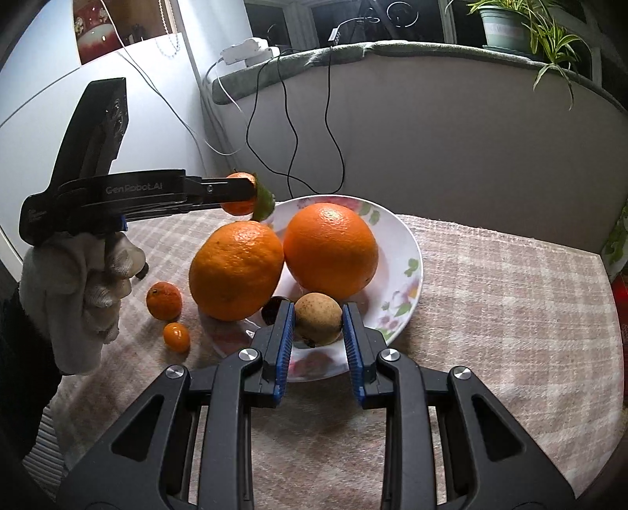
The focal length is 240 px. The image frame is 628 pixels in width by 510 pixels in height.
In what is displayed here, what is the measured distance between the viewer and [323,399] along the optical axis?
5.29 inches

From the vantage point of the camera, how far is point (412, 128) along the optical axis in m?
0.414

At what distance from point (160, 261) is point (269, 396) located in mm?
292

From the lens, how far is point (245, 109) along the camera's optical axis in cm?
51.0

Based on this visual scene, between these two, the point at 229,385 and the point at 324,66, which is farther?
the point at 324,66

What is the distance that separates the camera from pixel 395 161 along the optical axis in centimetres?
48.3

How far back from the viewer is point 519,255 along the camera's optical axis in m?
0.174

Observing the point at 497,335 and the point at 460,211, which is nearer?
the point at 497,335

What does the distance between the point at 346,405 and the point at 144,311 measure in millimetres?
235

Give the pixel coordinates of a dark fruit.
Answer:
(273, 310)

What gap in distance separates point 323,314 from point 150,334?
0.199 m

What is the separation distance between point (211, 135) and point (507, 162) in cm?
75.5

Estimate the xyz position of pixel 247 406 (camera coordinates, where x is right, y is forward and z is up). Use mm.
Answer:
(-21, 62, -49)

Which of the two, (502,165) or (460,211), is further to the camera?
(460,211)

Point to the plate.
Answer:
(412, 251)

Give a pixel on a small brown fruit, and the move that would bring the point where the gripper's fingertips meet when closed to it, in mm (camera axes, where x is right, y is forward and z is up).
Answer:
[318,318], offset (0, -14, 2)

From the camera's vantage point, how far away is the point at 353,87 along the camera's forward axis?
1.300ft

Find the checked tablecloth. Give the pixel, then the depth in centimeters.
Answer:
[510, 314], 14.0 centimeters

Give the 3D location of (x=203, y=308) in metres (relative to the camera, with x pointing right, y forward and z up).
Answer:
(-0.073, 0.144, -0.040)

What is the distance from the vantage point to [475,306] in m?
0.155

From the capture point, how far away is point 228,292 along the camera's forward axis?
133mm
